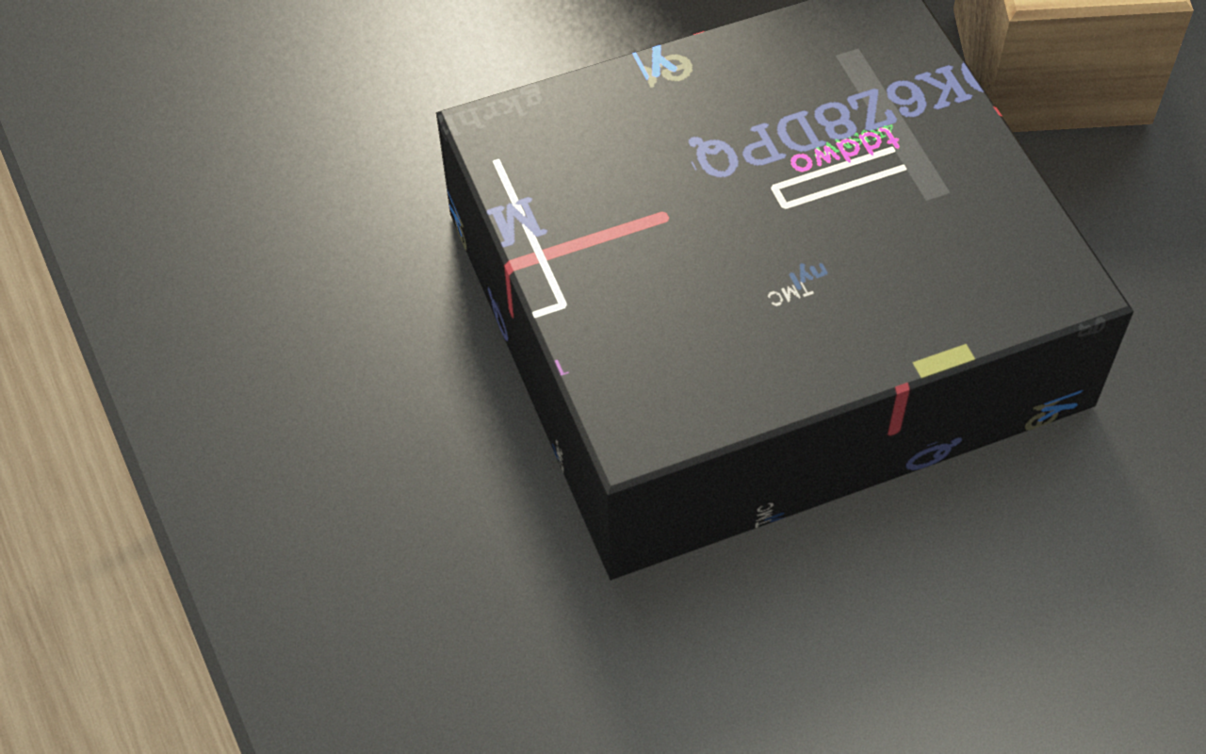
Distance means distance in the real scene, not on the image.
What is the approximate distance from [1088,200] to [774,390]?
0.287 feet

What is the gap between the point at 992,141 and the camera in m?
0.287

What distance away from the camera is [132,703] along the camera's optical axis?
116.6cm

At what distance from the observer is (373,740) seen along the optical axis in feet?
0.868

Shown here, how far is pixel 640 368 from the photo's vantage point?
10.44 inches

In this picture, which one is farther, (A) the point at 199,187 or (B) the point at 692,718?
(A) the point at 199,187

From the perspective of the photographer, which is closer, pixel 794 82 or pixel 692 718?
pixel 692 718

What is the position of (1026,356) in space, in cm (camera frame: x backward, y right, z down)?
(-26.9, 6.3, -0.3)

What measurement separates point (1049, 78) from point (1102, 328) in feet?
0.199

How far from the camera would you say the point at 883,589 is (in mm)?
276

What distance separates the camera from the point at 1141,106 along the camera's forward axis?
32.0 cm

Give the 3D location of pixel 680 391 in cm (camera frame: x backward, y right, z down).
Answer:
(-26.3, 1.1, 0.2)

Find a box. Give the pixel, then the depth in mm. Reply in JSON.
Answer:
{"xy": [773, 270], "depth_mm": 274}

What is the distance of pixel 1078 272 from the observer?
0.273 meters

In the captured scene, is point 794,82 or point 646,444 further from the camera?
point 794,82

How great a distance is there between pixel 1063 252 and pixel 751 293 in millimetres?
48

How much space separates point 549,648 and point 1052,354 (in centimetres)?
8.8

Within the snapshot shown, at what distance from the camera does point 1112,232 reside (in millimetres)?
313
